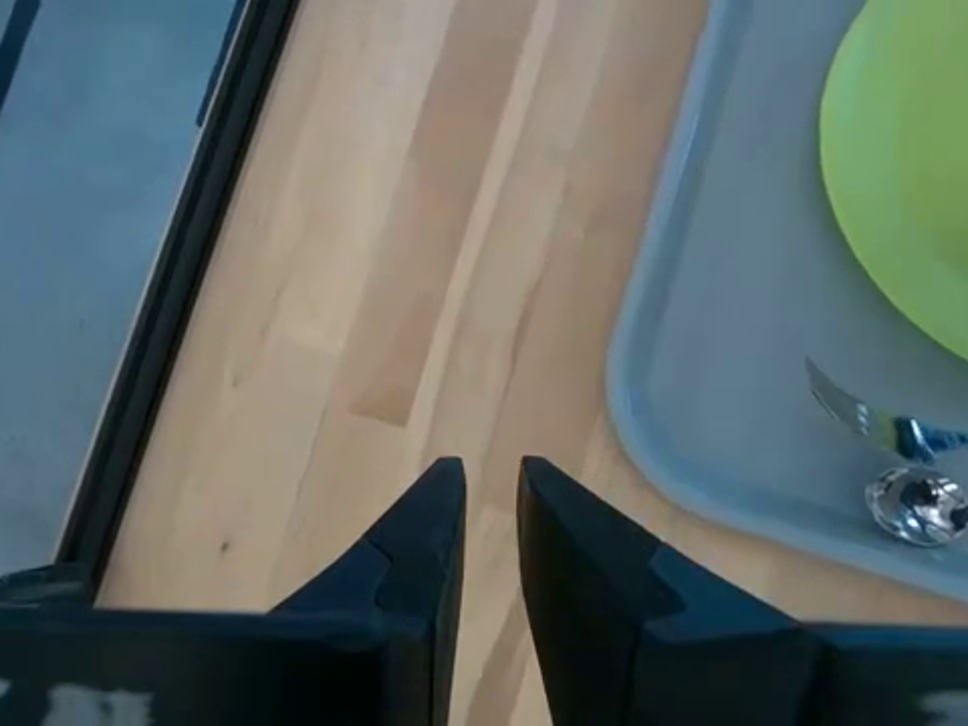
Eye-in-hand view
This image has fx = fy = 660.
With respect to the fingers, the spoon at (922, 507) is located on the right.
To line the gripper up with the spoon at (922, 507) in its own frame, it must move 9.8 cm down.
